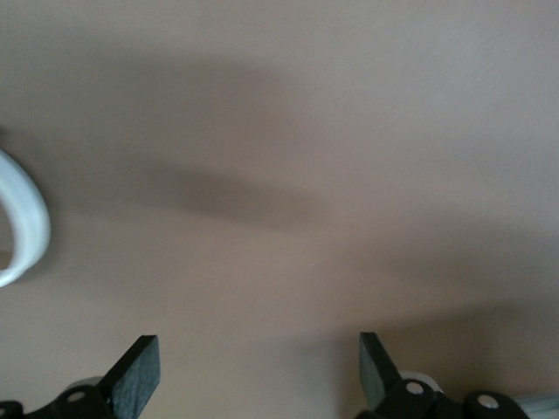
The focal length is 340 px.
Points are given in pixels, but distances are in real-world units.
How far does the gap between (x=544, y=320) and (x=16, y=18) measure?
1.789 ft

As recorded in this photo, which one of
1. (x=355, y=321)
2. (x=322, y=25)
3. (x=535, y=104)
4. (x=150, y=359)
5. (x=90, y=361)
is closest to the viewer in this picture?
(x=150, y=359)

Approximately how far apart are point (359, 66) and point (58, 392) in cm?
49.4

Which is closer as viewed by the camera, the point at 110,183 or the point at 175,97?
the point at 175,97

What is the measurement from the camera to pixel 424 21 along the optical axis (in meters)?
0.243

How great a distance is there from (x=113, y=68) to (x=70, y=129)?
2.59 inches

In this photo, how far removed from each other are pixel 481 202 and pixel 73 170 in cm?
36.1

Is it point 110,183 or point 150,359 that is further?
point 110,183

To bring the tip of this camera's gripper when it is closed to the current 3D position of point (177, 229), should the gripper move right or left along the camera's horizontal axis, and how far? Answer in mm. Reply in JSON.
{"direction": "left", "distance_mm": 87}

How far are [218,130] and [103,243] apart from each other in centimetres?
16.0

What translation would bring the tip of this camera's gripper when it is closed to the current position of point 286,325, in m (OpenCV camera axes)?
(0.015, 0.057, 0.197)

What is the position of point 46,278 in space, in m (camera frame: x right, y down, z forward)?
(-0.240, 0.067, 0.342)

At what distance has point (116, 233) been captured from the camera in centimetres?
31.9

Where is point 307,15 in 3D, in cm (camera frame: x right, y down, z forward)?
(1.8, -14.3, 24.2)

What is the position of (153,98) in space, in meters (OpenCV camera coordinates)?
(-0.102, -0.091, 0.267)

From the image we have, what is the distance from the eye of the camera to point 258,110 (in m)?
0.270

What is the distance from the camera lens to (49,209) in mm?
310

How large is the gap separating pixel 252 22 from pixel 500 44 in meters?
0.183

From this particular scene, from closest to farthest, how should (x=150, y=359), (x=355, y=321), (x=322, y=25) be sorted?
(x=150, y=359) → (x=322, y=25) → (x=355, y=321)

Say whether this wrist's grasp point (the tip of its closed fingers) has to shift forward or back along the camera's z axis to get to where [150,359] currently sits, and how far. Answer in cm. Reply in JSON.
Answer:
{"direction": "back", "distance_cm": 2.3}

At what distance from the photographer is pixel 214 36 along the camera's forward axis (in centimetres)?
24.9

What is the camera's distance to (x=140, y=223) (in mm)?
314

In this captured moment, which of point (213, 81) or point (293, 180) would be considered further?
point (293, 180)

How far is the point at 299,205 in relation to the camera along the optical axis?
304 millimetres

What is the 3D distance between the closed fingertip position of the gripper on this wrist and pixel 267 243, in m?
0.160

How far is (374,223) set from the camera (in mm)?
310

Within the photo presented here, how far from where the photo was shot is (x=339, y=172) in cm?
29.0
